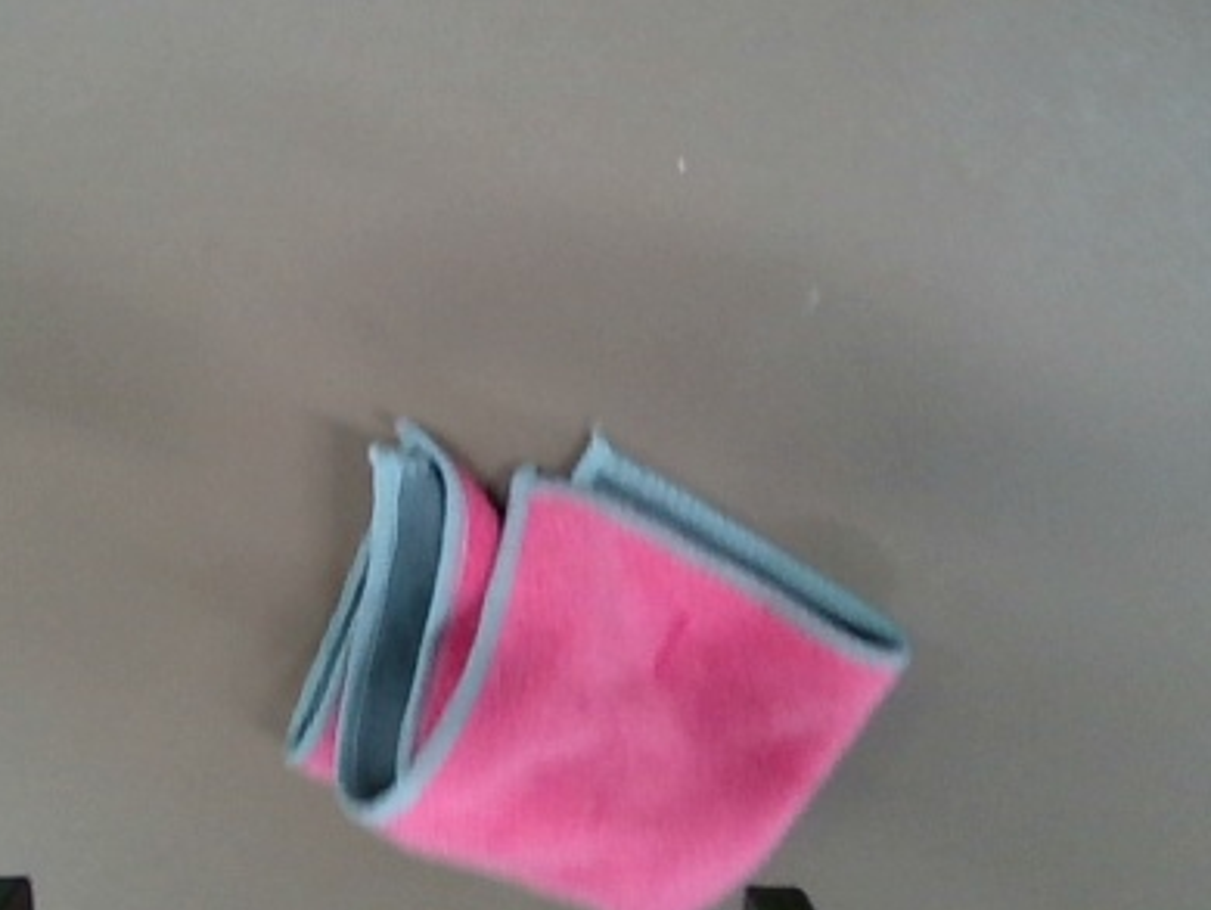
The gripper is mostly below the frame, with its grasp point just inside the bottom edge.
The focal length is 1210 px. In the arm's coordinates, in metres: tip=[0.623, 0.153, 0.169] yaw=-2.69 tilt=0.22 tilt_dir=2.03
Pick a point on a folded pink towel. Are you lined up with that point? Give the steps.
Folded pink towel: pixel (634, 694)
Going straight down, the gripper lands at: (431, 494)
Gap right in the image ≈ 0.055 m
Gap up in the image ≈ -0.059 m
Image right, in the arm's axes = (cos(yaw), sin(yaw)) = (cos(-2.69), sin(-2.69)) = (-0.900, -0.436)
Image up, in the arm's axes = (-sin(yaw), cos(yaw)) = (0.436, -0.900)
Move = gap right * image right + gap up * image up = 0.055 * (-0.900, -0.436) + (-0.059) * (0.436, -0.900) = (-0.075, 0.029) m
Target = tip + move = (0.623, 0.153) + (-0.075, 0.029) = (0.548, 0.182) m
Distance to move = sqrt((-0.075)^2 + 0.029^2) = 0.080 m
Lined up (within 0.02 m)? 0.080 >= 0.02, so no
